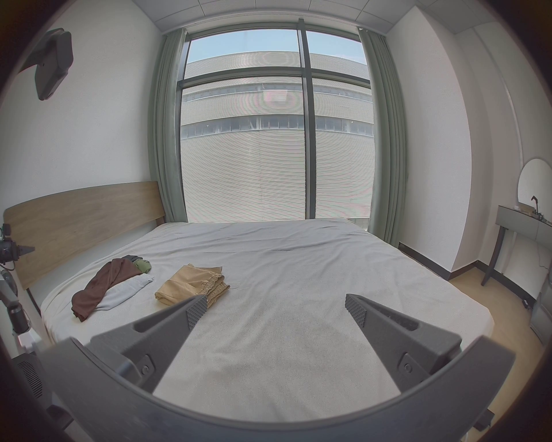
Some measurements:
(1) How far off is the spot at pixel (x=399, y=133) from whoever took this picture? Use a full sentence.
Solution: From the lens, the spot at pixel (x=399, y=133) is about 116.4 cm away.
(2) Which of the spot at pixel (x=317, y=188) and the spot at pixel (x=276, y=291) is at the greater distance from the camera? Use a full sentence.
Solution: Comparing the spot at pixel (x=317, y=188) with the spot at pixel (x=276, y=291), the object at greater depth is the spot at pixel (x=317, y=188).
(3) How far away from the viewer does the spot at pixel (x=265, y=341) sit? Use a full sentence.
Solution: The estimated depth of the spot at pixel (x=265, y=341) from the camera is 32.2 cm.
